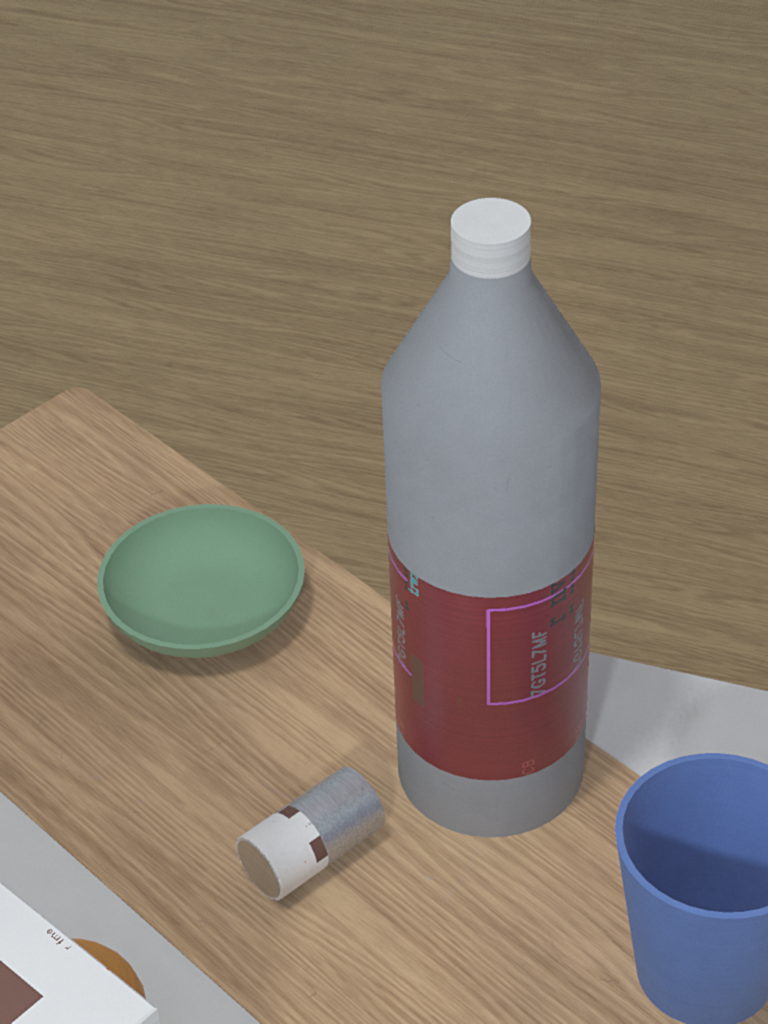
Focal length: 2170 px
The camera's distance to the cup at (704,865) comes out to 94 cm.
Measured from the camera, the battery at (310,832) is 96 cm away.
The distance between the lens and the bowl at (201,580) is 112 cm.
